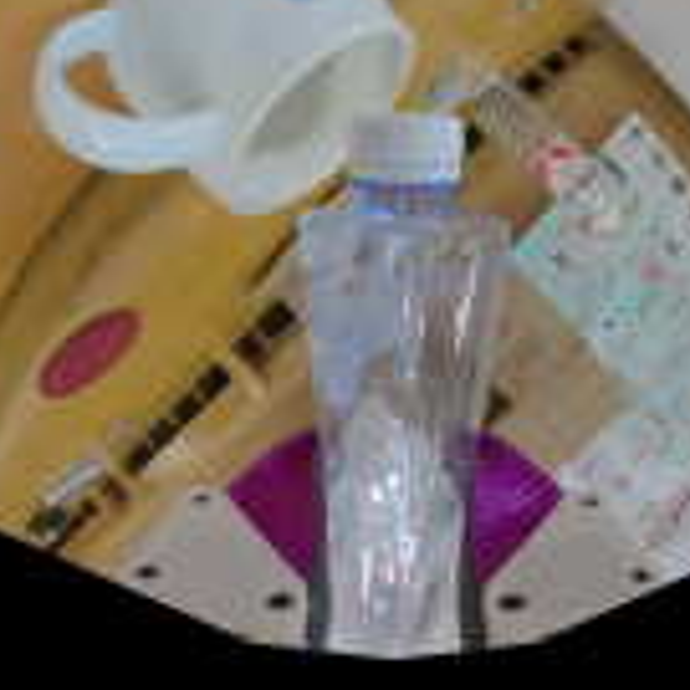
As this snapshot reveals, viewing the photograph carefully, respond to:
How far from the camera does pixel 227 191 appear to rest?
0.389 ft

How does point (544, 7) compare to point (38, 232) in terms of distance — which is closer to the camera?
point (38, 232)

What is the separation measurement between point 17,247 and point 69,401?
147mm

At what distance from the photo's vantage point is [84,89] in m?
0.137

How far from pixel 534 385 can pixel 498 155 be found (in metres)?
0.388

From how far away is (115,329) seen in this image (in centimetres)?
25.8

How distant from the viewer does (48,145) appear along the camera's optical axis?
5.84 inches

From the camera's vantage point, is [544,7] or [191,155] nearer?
[191,155]

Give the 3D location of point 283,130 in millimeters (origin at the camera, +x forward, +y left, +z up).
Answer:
(158, 25, 82)

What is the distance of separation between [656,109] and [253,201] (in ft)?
2.878

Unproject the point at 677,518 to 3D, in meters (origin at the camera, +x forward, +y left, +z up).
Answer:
(0.689, -0.665, -0.417)

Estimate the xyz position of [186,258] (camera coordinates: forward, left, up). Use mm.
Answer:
(267, 101, 51)

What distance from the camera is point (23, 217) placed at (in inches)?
6.66

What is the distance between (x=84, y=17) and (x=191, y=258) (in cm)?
19.0

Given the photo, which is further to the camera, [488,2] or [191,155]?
[488,2]

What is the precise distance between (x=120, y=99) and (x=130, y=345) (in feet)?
0.617

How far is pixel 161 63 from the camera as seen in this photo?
0.099m

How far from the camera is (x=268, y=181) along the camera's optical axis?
15.4 cm

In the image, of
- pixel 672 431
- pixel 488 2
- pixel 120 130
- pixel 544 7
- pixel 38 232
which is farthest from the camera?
pixel 672 431

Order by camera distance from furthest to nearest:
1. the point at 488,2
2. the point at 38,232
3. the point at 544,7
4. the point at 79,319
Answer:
1. the point at 544,7
2. the point at 488,2
3. the point at 79,319
4. the point at 38,232

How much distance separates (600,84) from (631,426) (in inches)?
25.28

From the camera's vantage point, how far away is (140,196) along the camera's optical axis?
188 millimetres

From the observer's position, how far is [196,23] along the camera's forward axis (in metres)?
0.090
